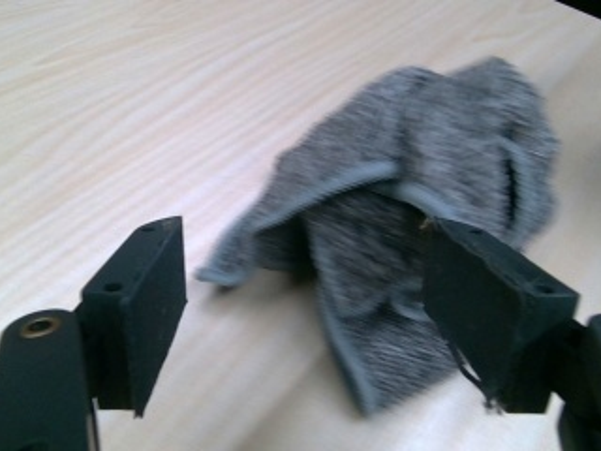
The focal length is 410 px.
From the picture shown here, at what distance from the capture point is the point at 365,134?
0.474 feet

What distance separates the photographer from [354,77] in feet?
0.939

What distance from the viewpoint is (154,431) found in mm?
141

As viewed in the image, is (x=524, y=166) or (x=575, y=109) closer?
(x=524, y=166)

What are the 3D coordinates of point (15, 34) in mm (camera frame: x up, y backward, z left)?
(129, -260, 192)

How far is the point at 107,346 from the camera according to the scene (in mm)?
69

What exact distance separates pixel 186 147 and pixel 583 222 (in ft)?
0.736

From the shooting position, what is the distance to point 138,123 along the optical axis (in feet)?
0.751

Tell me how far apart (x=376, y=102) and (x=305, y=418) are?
0.119 metres

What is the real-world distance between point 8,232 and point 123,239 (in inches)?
2.03

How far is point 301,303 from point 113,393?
0.114m

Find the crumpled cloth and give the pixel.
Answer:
[417,217]

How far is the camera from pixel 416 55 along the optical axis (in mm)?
316

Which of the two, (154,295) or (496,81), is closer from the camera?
(154,295)

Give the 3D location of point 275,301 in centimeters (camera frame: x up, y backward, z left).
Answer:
(-3.3, -17.8, 1.1)

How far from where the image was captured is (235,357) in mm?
161

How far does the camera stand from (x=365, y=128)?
145 mm
